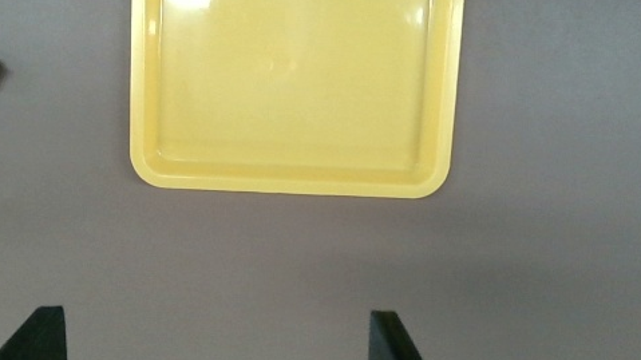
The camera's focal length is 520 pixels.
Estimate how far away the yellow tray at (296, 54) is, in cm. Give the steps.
Physical span: about 33.7 cm
Edges: (133, 55), (456, 68)
Apparent span = sqrt((456 - 133)^2 + (68 - 55)^2) = 323 px
Depth = focal length * physical span / apparent span = 520 * 33.7 / 323 = 54.3 cm
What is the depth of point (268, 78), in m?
0.56
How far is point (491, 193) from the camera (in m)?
0.57
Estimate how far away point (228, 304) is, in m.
0.59
